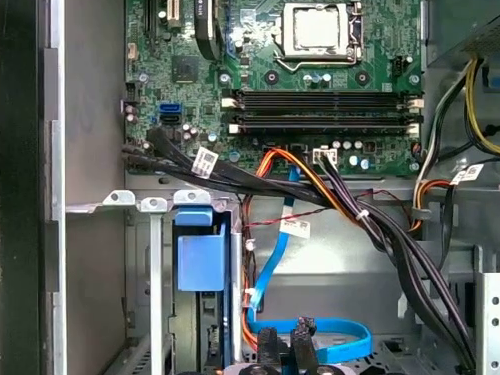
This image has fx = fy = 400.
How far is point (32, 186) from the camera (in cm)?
16.7
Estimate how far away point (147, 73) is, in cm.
32.2
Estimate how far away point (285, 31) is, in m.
0.320
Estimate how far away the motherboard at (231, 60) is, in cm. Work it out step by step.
True size ~ 24.3 cm
Endpoints: (126, 60), (421, 60)
Size in pixels = 421 - 126 = 295 px
Distance = focal length * true size / size in pixels = 400 * 24.3 / 295 = 32.9 cm
